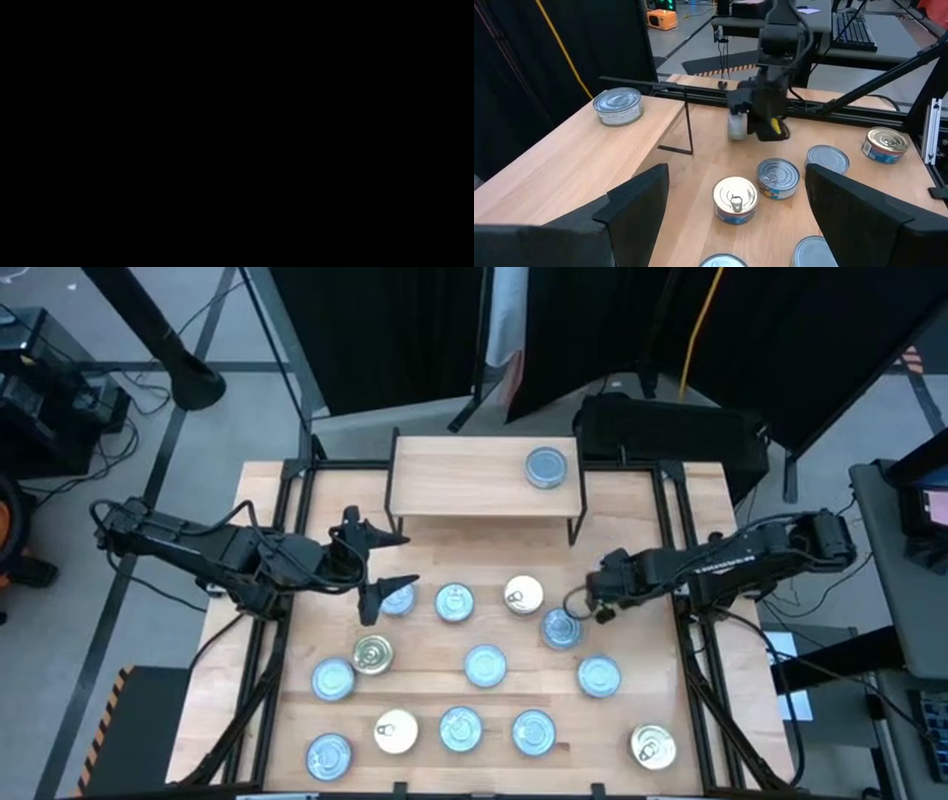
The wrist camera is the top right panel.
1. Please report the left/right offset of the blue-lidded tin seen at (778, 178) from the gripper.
11.9 centimetres to the right
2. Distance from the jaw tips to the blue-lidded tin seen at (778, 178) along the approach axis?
32.7 centimetres
